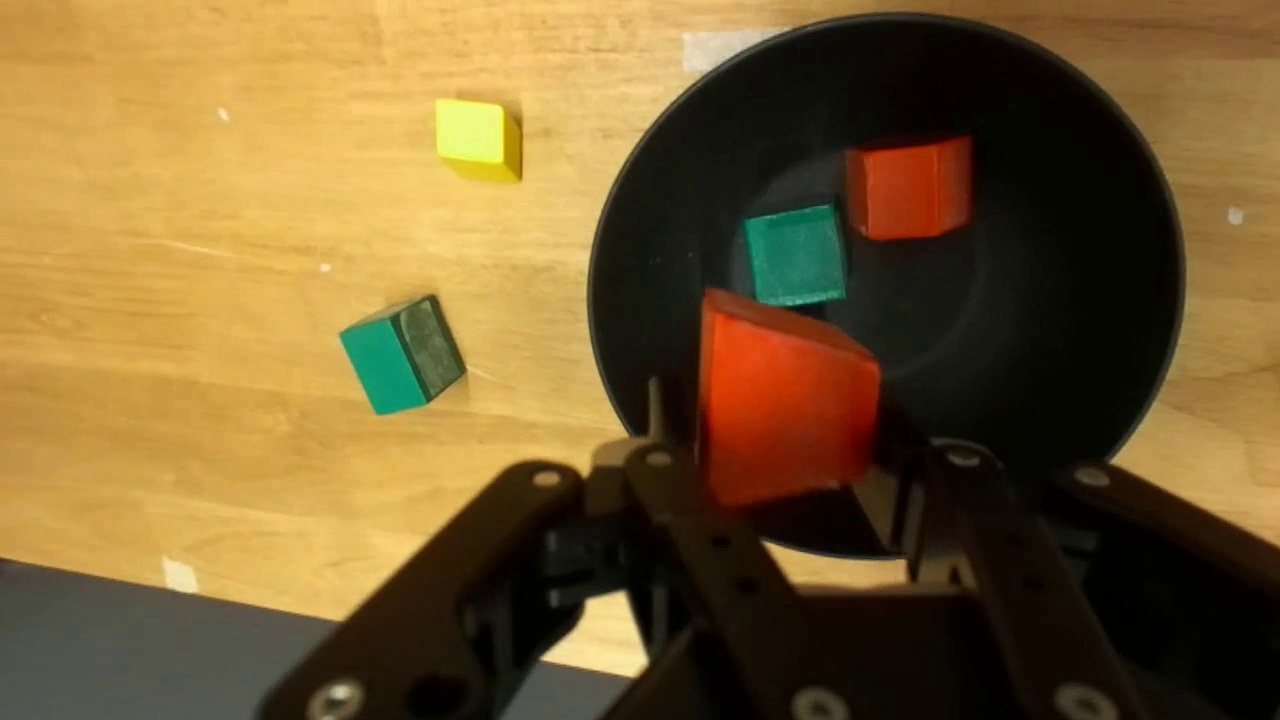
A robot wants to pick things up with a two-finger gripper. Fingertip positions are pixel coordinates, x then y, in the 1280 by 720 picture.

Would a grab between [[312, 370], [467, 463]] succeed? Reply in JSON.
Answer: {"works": false, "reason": "misses"}

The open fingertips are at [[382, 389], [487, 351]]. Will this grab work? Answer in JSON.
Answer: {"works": true}

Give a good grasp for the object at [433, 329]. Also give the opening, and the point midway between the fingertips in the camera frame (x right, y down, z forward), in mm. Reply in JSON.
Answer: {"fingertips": [[370, 268], [450, 418]], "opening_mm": 76, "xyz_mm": [-104, -8, 330]}

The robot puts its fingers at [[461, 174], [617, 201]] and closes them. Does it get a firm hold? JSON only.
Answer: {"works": false, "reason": "finger_hits_object"}

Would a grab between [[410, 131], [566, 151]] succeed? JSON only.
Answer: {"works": true}

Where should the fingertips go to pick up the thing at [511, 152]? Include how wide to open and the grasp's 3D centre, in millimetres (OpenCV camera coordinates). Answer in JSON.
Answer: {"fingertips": [[429, 135], [545, 148]], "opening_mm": 50, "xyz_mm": [-62, -88, 291]}

